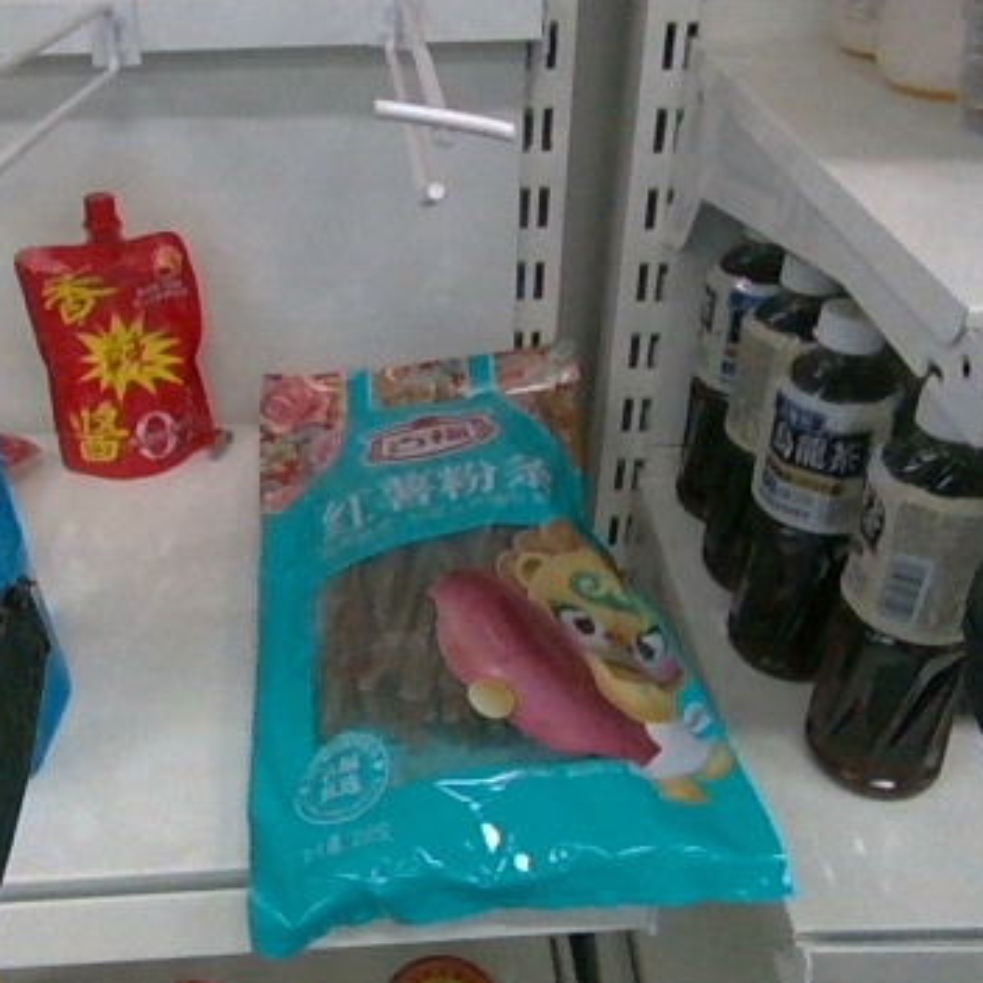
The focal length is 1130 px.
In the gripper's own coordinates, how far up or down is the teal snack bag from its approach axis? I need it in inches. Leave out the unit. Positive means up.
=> -10.8
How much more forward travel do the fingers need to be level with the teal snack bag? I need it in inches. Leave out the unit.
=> 11.1
